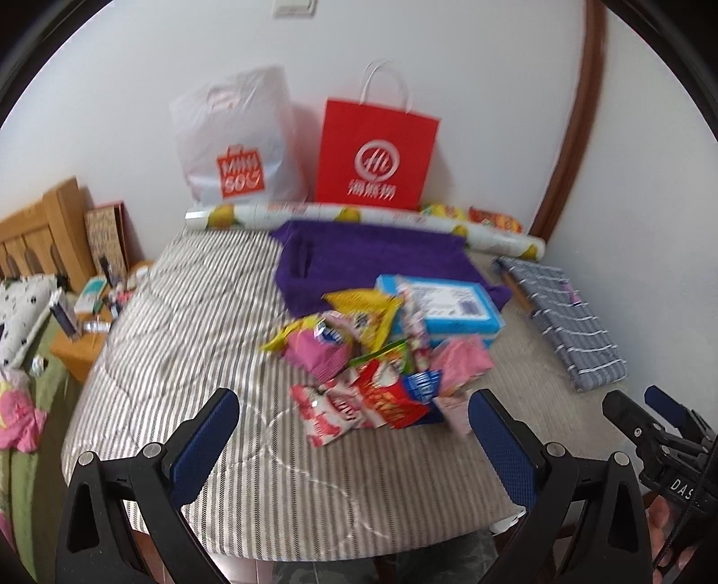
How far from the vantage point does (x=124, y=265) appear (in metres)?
0.595

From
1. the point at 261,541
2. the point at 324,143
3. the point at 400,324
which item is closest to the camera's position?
the point at 261,541

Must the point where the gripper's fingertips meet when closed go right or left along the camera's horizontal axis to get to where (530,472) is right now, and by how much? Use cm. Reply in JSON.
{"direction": "right", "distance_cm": 5.1}

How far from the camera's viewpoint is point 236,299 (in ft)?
1.187

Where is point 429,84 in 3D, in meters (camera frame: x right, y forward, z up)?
(0.172, 0.455, 0.522)

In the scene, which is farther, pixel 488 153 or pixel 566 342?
pixel 488 153

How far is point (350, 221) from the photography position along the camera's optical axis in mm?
512

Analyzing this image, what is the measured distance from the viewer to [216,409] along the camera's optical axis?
3.49 inches

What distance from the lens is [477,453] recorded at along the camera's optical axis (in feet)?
0.803

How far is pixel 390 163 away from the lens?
19.42 inches

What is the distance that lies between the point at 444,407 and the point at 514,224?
658 millimetres

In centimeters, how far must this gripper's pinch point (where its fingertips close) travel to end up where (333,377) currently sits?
12.3

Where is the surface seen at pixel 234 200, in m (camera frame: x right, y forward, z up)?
(-0.234, 0.471, 0.218)

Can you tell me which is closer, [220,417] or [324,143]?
[220,417]

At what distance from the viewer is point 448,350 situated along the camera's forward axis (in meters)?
0.278

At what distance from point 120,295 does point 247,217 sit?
17.12 inches

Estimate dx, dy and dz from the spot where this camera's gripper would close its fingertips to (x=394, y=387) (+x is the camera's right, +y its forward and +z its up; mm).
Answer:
(36, 105, -31)

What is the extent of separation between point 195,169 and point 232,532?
0.576m

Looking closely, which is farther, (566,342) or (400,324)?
(566,342)

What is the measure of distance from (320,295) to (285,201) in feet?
0.898

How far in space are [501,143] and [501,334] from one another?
1.764ft

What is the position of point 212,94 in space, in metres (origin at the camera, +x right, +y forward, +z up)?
(-0.242, 0.312, 0.372)

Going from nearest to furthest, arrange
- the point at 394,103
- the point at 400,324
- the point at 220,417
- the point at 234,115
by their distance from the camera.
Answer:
the point at 220,417, the point at 400,324, the point at 234,115, the point at 394,103

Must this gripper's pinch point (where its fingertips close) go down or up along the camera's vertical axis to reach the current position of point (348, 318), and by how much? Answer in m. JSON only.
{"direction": "up", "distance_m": 0.028}

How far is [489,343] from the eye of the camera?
341 millimetres

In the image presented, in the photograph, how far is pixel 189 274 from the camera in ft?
1.272

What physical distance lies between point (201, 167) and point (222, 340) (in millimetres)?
365
